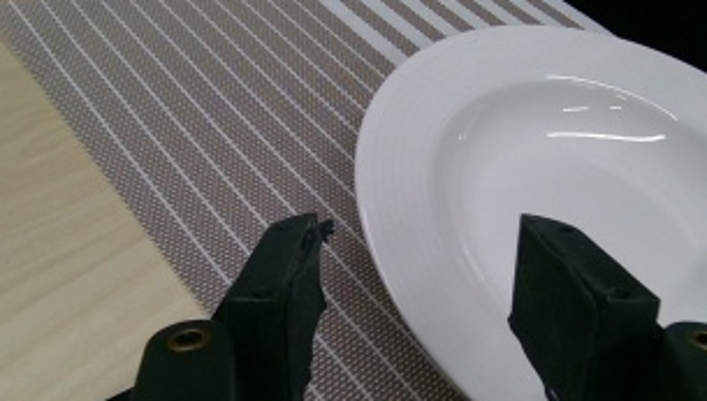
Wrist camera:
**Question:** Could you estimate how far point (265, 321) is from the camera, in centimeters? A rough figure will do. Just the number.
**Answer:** 7

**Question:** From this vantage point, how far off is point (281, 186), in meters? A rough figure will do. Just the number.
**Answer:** 0.21

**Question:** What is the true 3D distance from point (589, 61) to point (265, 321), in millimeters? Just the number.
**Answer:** 231

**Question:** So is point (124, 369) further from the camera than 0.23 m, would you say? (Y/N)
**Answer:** N

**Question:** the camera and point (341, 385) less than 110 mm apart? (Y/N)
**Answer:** N

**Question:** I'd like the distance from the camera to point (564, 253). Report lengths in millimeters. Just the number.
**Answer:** 77

